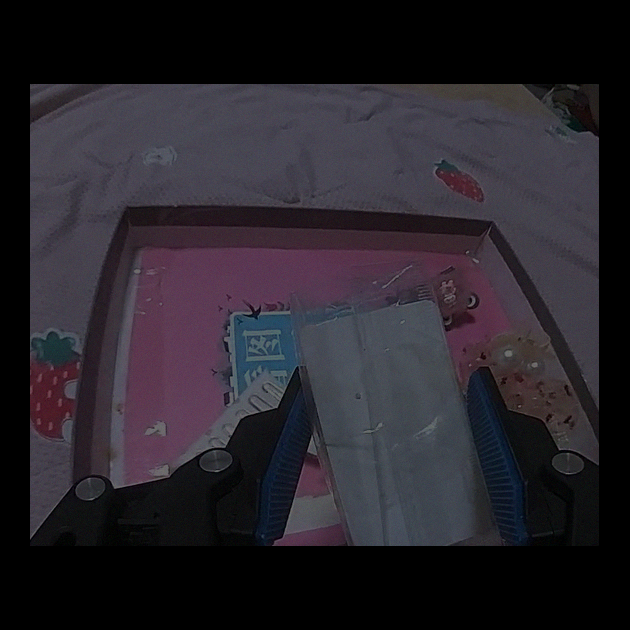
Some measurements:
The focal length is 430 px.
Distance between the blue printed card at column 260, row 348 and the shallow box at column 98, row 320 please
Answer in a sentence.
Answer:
The distance separating the blue printed card at column 260, row 348 and the shallow box at column 98, row 320 is roughly 10.3 cm.
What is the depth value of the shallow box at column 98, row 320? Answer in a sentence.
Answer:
The distance between the lens and the shallow box at column 98, row 320 is 23.3 cm.
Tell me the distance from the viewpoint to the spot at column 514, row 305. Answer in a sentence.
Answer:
As far as I can tell, the spot at column 514, row 305 is 31.9 cm from the camera.
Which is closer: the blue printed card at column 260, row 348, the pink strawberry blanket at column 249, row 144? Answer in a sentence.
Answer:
Between the blue printed card at column 260, row 348 and the pink strawberry blanket at column 249, row 144, the one more in the foreground is the blue printed card.
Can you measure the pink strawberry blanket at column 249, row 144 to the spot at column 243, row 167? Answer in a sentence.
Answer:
The estimated distance from the spot at column 243, row 167 to the pink strawberry blanket at column 249, row 144 is 3.9 cm.
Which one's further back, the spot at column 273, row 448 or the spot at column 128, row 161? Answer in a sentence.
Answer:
Comparing how far the spot at column 273, row 448 and the spot at column 128, row 161 are from the camera, the farther is the spot at column 128, row 161.
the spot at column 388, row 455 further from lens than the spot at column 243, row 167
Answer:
no
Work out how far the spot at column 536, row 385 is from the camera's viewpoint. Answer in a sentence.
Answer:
From the lens, the spot at column 536, row 385 is about 25.1 cm away.
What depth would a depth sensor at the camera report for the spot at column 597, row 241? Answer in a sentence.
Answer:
The distance between the lens and the spot at column 597, row 241 is 40.9 cm.
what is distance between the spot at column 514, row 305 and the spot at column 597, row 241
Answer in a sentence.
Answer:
A string stretched from the spot at column 514, row 305 to the spot at column 597, row 241 would measure 19.7 cm.
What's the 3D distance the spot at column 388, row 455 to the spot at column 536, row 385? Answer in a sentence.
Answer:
distance from the spot at column 388, row 455 to the spot at column 536, row 385 is roughly 19.0 cm
